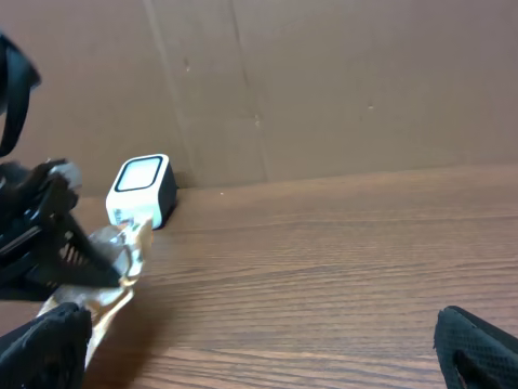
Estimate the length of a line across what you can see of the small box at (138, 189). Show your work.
Physical span ≈ 10.2 cm
Edges: (111, 187), (175, 192)
Apparent span = √((175 − 111)² + (192 − 187)²) = 64 px
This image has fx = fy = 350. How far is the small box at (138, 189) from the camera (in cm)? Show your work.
Distance from the camera = focal length × physical span ÷ apparent span = 350 × 10.2 ÷ 64 = 55.8 cm
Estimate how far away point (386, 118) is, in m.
0.57
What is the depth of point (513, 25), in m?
0.48
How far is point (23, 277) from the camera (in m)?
0.24
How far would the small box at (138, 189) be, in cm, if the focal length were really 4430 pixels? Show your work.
Distance from the camera = focal length × physical span ÷ apparent span = 4430 × 10.2 ÷ 64 = 706.0 cm
